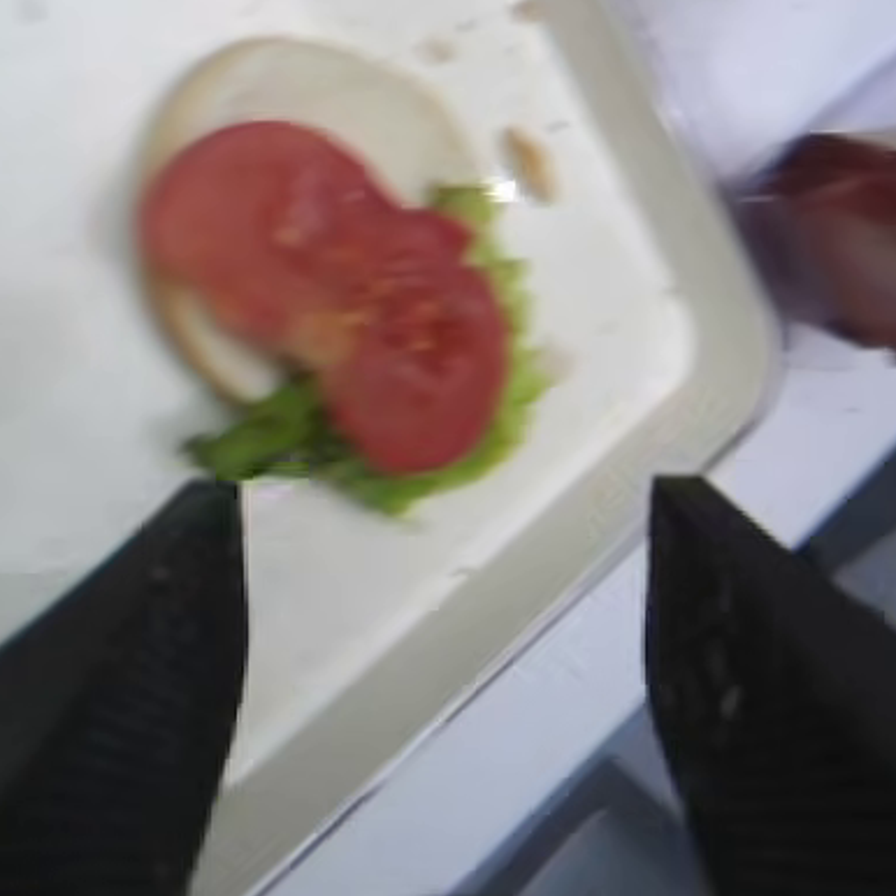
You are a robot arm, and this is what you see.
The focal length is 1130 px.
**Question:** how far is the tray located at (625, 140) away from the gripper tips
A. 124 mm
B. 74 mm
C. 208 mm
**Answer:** C

